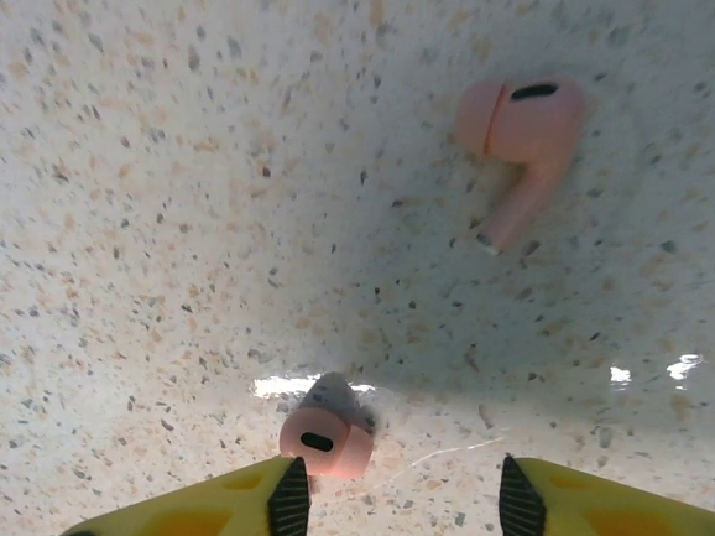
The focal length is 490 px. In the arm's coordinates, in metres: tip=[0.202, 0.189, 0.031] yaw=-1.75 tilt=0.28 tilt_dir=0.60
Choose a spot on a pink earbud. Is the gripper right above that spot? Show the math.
Pink earbud: at (325, 437)
Going straight down, the gripper lands at: (422, 423)
Gap right in the image ~ -0.021 m
Gap up in the image ~ -0.002 m
Image right, in the arm's axes = (cos(yaw), sin(yaw)) = (cos(-1.75), sin(-1.75)) = (-0.178, -0.984)
Image up, in the arm's axes = (-sin(yaw), cos(yaw)) = (0.984, -0.178)
Move = gap right * image right + gap up * image up = -0.021 * (-0.178, -0.984) + (-0.002) * (0.984, -0.178) = (0.002, 0.021) m
New position = tip + move = (0.202, 0.189) + (0.002, 0.021) = (0.204, 0.210) m
Distance to move = sqrt(0.002**2 + 0.021**2) = 0.021 m
Lined up (within 0.02 m)? 0.021 >= 0.02, so no
